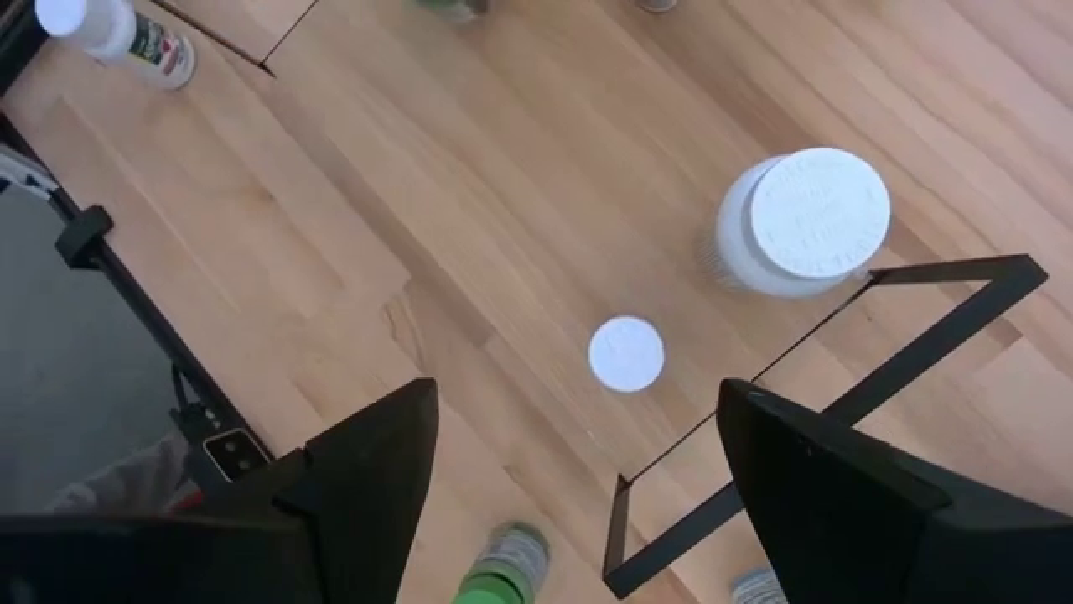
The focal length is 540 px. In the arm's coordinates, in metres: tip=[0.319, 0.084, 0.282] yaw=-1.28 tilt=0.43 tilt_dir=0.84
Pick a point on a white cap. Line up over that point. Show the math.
White cap: at (627, 344)
Going straight down, the gripper lands at: (635, 346)
Offset right in the image ≈ -0.004 m
Offset up in the image ≈ 0.000 m
Image right, in the arm's axes = (cos(yaw), sin(yaw)) = (cos(-1.28), sin(-1.28)) = (0.287, -0.958)
Image up, in the arm's axes = (-sin(yaw), cos(yaw)) = (0.958, 0.287)
Move = offset right * image right + offset up * image up = -0.004 * (0.287, -0.958) + 0.000 * (0.958, 0.287) = (-0.001, 0.004) m
New position = tip + move = (0.319, 0.084) + (-0.001, 0.004) = (0.318, 0.088) m
Length of the move = sqrt((-0.001)^2 + 0.004^2) = 0.004 m
Lined up before the move (within 0.02 m)? 0.004 < 0.02, so yes
